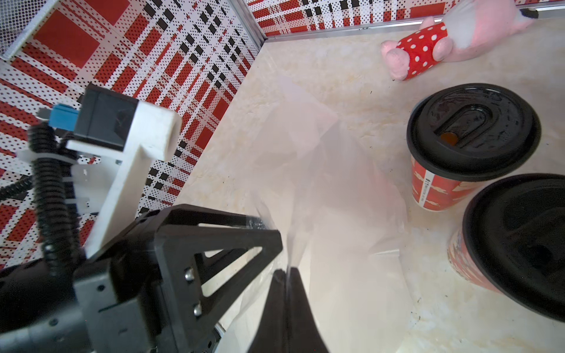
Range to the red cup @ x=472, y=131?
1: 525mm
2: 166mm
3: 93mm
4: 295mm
2
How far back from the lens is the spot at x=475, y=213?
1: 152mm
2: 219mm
1
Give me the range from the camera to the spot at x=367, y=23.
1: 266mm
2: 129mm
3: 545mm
3
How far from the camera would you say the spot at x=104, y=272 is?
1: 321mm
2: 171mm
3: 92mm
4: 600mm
3
